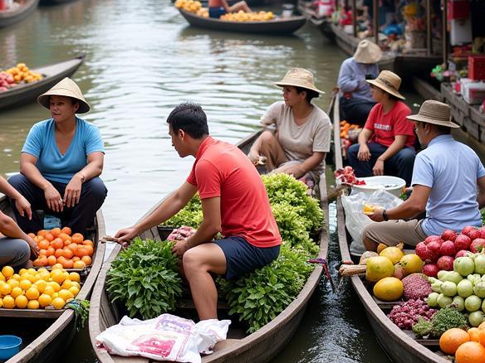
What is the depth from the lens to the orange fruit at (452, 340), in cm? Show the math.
Edges: (464, 329), (442, 351)
True size parallel to the image plane ~ 18.3 cm
Size in pixels = sqrt((464 - 442)**2 + (351 - 329)**2) = 31 px
Focal length ~ 930 px
Depth = focal length * true size / size in pixels = 930 * 18.3 / 31 = 549.0 cm
